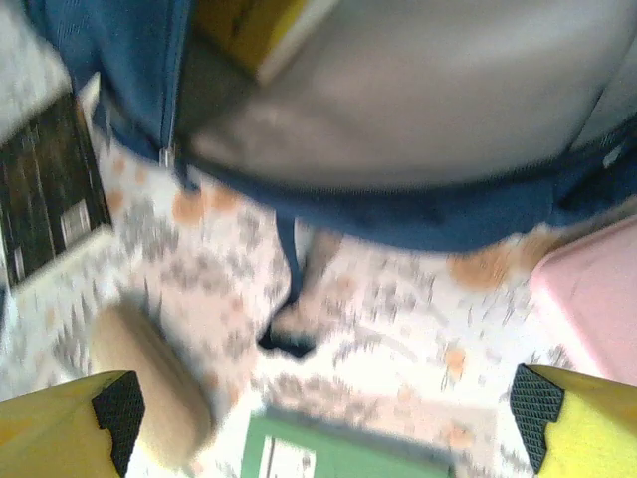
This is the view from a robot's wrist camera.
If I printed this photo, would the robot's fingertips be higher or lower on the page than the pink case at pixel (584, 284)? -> lower
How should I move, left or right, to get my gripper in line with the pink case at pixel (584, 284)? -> right
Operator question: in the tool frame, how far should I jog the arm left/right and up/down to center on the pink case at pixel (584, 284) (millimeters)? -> right: 144 millimeters and down: 40 millimeters
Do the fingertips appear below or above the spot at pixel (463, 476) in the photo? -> above
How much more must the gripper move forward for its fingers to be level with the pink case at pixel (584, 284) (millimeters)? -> 110 millimeters
